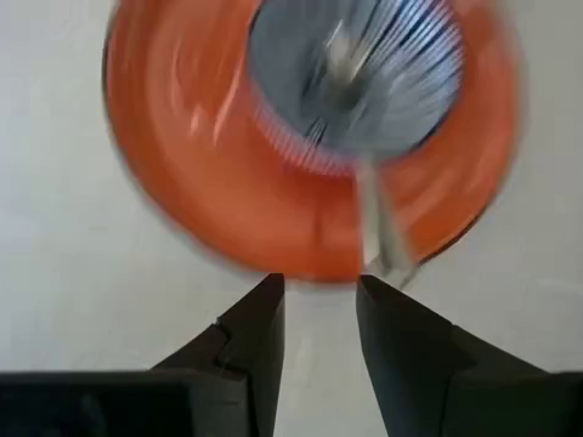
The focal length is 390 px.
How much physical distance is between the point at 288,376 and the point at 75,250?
0.15m

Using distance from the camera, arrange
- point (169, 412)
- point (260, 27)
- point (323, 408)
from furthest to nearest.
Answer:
point (323, 408) → point (260, 27) → point (169, 412)

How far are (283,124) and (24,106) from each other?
176mm

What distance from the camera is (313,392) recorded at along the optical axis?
24.9 centimetres

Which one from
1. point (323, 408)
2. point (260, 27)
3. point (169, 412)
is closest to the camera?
point (169, 412)

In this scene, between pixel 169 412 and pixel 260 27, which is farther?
pixel 260 27

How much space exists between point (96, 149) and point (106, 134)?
0.01m

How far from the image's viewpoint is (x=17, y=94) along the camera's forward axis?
9.85 inches

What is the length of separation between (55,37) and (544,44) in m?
0.36

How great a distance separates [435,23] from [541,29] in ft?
0.46

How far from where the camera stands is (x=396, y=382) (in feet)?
0.25

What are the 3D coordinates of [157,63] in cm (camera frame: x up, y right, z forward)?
(9.9, -8.6, 25.0)

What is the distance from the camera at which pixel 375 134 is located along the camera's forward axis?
0.810 feet

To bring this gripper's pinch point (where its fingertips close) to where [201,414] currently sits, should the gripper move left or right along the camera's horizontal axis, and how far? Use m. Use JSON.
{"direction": "left", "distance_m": 0.017}

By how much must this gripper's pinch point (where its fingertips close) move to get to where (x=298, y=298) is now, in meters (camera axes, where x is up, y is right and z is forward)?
(-0.032, -0.004, 0.146)

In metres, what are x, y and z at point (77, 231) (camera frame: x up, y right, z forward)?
(-0.008, -0.134, 0.244)

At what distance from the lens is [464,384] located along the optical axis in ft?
0.18

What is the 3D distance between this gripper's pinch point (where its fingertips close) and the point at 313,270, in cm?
12.5

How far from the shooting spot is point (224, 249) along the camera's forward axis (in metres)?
0.23

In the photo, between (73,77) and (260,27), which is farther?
(73,77)

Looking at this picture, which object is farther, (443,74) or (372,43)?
(372,43)

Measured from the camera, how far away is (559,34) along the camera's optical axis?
0.31 m

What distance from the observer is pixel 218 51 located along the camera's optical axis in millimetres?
263

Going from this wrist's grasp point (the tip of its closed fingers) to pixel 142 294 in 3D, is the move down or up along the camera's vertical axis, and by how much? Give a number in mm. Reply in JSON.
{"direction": "down", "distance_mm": 27}

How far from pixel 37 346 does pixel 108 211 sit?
9.1 centimetres

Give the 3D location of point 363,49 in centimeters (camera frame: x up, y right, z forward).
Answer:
(11.3, 4.8, 26.4)

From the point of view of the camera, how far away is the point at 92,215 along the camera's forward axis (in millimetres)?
246
